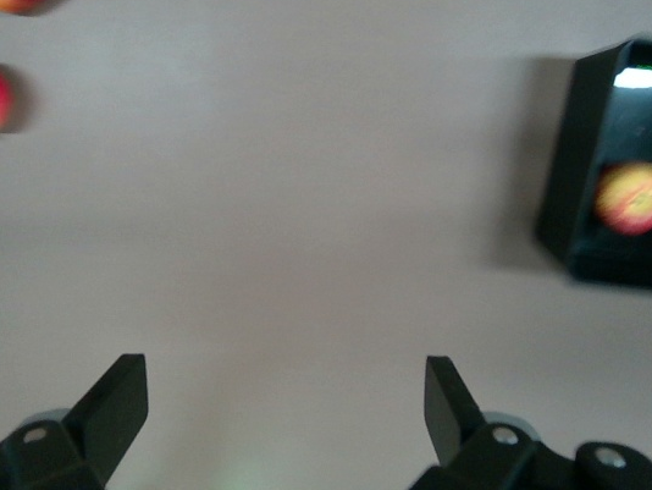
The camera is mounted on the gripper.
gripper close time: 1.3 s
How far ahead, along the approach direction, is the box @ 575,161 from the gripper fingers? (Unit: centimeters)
33.0cm
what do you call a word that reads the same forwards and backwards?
It's called a palindrome.
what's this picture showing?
A wrist camera view of an open black gripper over a pale surface, with a dark bin holding a red and yellow fruit on the right and bits of reddish objects at the upper left.
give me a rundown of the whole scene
A plain, light grey surface fills most of the view, with two black gripper fingers coming in at the bottom. A dark open container on the right has a round red and yellow fruit, likely an apple, in it. Two reddish objects are partly cut off at the upper left edge.
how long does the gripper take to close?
1.3 s
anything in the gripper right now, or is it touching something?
No, the jaws are open with nothing between them, and they don't appear to be touching anything.
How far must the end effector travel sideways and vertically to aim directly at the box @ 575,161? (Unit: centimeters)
right 27.9cm; up 7.5cm
